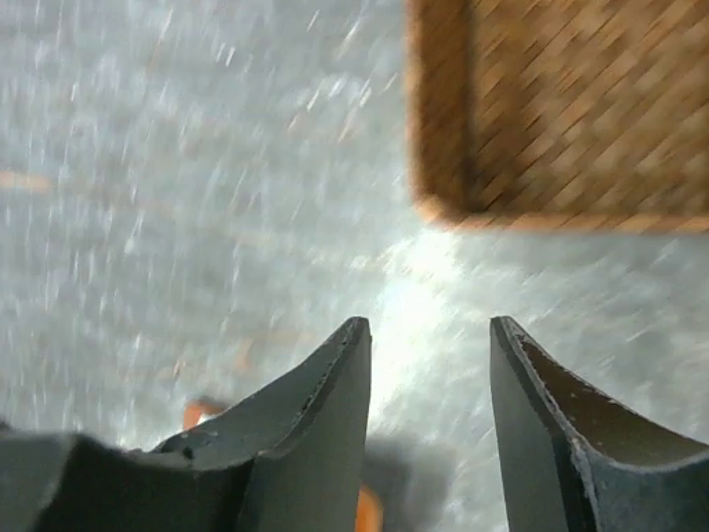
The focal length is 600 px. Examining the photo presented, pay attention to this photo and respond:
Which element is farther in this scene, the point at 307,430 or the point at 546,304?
the point at 546,304

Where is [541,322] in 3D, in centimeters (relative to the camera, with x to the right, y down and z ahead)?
(8.8, 2.7, 27.3)

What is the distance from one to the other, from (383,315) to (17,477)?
10.95 inches

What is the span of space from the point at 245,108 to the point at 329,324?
0.130 meters

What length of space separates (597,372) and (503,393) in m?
0.171

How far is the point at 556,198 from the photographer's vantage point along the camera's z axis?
265mm

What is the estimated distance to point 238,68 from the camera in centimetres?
34.6

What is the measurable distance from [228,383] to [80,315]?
0.121m

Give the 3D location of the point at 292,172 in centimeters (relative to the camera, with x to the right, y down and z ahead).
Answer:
(-3.2, -5.1, 33.2)

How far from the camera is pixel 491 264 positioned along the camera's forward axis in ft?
0.929

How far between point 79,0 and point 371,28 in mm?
207

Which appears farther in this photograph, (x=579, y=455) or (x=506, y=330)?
(x=506, y=330)

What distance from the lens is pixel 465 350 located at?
29.1cm

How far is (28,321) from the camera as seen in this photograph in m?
0.434

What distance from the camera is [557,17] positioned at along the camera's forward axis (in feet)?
0.854

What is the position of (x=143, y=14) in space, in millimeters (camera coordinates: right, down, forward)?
(-125, -151, 376)

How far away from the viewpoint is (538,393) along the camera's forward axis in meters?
0.091

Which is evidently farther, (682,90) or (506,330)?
(682,90)

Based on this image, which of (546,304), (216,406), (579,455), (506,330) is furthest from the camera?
(216,406)

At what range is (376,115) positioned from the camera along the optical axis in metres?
0.307

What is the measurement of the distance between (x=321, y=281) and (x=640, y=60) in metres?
0.191

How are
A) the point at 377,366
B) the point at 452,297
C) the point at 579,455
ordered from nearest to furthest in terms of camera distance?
the point at 579,455 < the point at 452,297 < the point at 377,366

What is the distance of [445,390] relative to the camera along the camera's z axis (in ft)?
0.975
